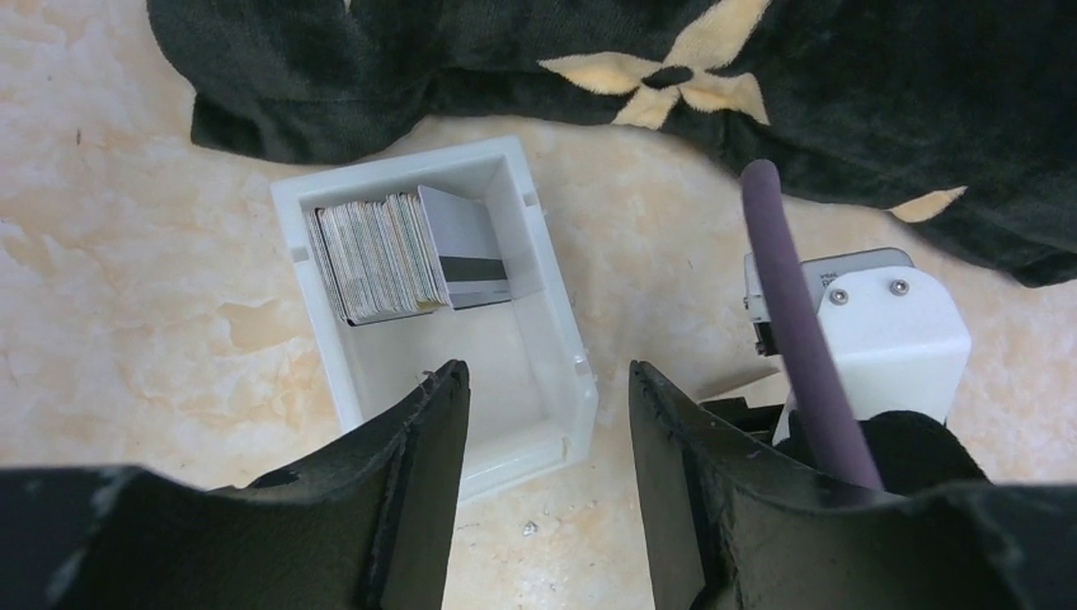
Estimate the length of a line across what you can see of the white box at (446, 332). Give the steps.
Physical size ≈ 17.8 cm
Endpoints: (394, 159), (493, 489)
Size in the image = √((493 - 394)² + (489 - 159)²) = 345 px
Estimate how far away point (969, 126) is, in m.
0.315
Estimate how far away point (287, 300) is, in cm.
31.3
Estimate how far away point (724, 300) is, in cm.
39.2
